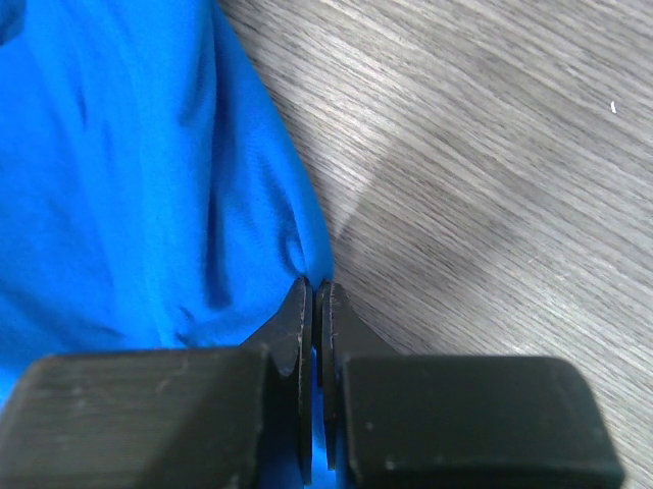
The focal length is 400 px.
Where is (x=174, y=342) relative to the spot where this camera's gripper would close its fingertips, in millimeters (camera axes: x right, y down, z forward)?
(-60, 22, 13)

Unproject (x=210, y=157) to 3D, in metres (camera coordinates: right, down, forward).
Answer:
(-0.040, -0.029, 0.135)

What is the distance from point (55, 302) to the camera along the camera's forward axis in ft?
0.577

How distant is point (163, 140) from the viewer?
0.133 m

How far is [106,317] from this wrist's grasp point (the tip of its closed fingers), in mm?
97

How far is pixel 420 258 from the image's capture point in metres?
0.138

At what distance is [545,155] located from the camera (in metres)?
0.119

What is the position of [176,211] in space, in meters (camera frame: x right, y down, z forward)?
(-0.054, -0.011, 0.140)

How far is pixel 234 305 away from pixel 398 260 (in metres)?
0.065

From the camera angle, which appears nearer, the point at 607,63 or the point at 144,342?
the point at 607,63

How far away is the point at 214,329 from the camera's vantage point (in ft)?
0.515

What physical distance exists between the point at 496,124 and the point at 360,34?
0.168ft

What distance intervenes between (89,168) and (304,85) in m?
0.089

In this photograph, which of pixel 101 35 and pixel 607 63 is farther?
pixel 101 35

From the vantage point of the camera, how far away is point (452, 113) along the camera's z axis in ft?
0.407

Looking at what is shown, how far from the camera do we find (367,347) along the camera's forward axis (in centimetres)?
8.3

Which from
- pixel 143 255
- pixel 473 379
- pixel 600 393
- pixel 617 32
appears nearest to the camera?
pixel 473 379

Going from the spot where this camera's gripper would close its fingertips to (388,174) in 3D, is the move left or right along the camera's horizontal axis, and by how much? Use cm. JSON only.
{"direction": "right", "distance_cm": 2.3}

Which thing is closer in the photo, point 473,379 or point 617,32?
point 473,379

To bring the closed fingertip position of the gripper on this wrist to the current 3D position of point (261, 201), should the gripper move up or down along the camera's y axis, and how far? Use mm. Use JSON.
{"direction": "up", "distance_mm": 33}

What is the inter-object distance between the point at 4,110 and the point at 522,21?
0.188 metres

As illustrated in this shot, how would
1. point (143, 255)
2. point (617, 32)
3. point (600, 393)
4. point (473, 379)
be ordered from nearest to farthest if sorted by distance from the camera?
point (473, 379) < point (617, 32) < point (600, 393) < point (143, 255)

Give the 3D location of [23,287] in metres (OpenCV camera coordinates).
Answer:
(-0.137, 0.020, 0.178)

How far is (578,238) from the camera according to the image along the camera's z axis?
122 millimetres

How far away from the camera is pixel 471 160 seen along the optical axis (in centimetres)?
12.6

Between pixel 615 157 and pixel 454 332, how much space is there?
73mm

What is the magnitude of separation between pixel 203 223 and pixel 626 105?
135 mm
